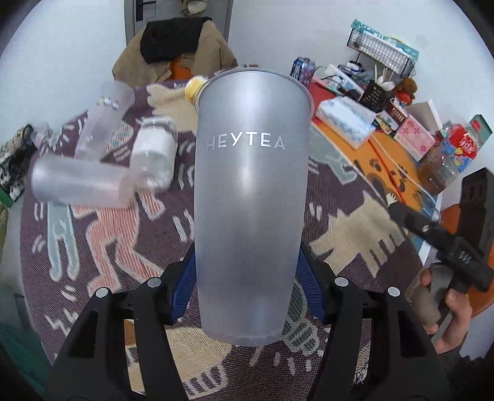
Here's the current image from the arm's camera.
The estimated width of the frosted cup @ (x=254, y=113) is 5.8 centimeters.
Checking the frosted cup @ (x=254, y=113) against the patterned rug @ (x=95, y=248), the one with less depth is the frosted cup.
